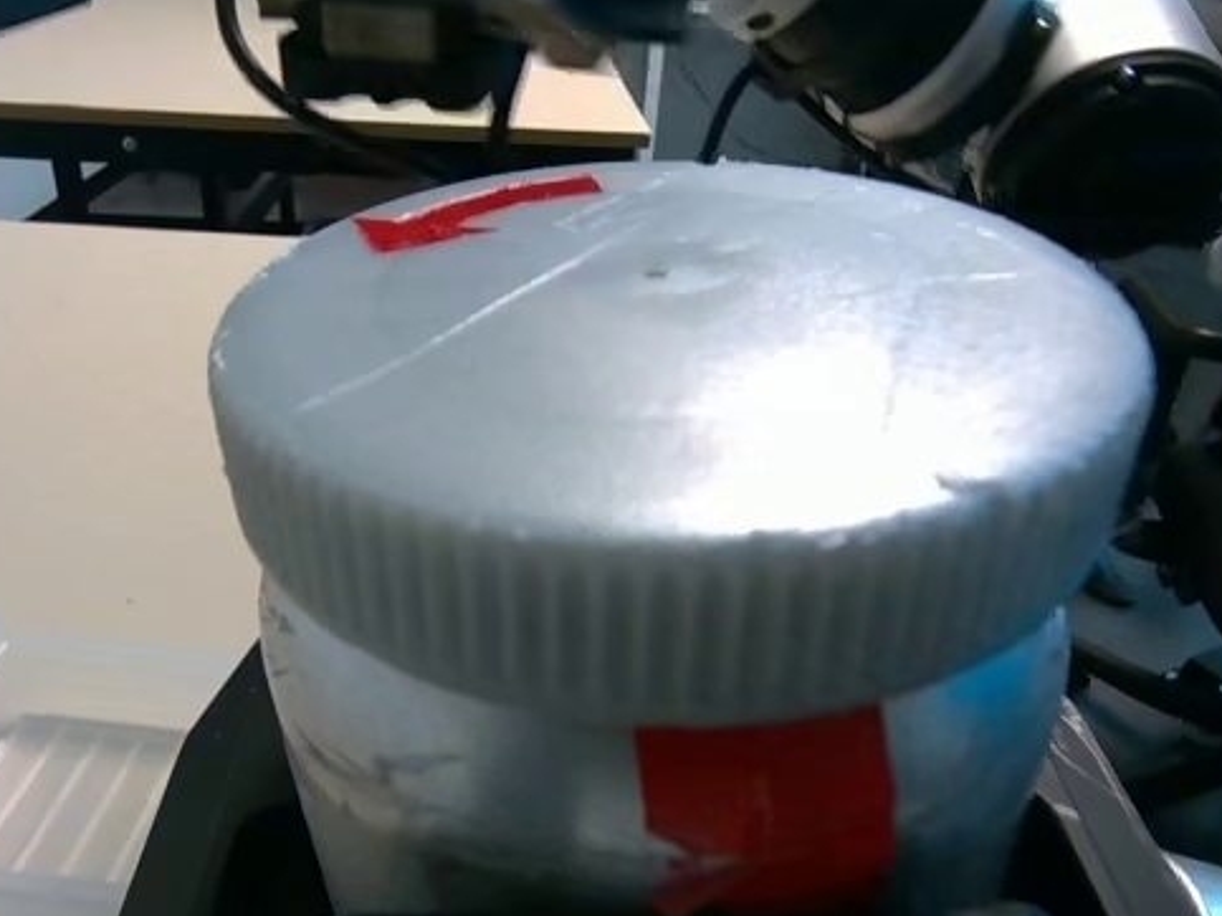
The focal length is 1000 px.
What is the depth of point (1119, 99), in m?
0.276
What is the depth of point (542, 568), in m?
0.051
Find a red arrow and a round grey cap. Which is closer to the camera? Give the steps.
Red arrow: at (444, 223), depth ~ 8.2 cm
Round grey cap: at (686, 441), depth ~ 5.5 cm
Depths: 5.5 < 8.2
Answer: round grey cap
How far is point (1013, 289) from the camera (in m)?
0.069
